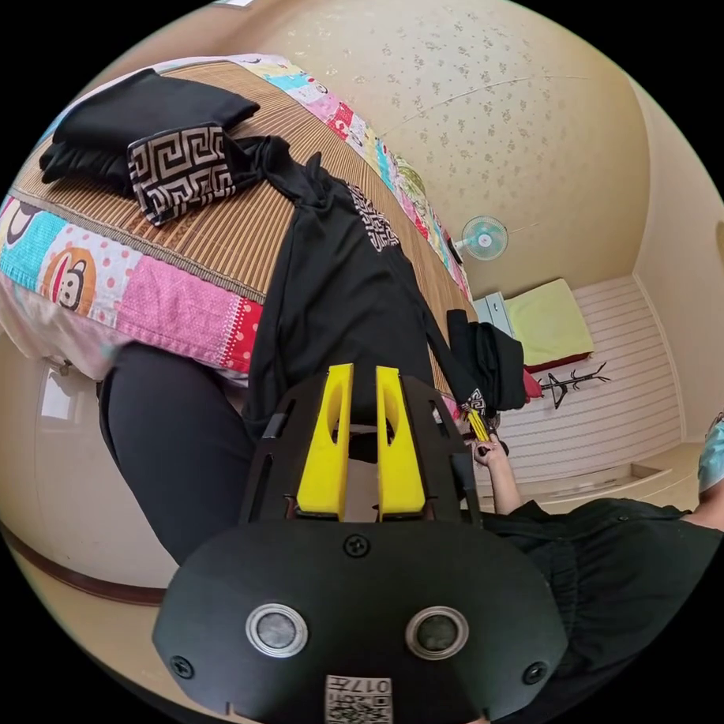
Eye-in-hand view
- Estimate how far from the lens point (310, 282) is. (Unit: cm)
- 37.2 cm.
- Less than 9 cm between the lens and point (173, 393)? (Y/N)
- N.
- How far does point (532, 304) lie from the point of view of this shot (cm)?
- 285.1 cm.
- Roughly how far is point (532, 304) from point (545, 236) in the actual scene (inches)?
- 44.7 in.
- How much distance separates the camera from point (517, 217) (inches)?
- 75.7 in.
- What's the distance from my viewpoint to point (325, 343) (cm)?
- 37.4 cm.
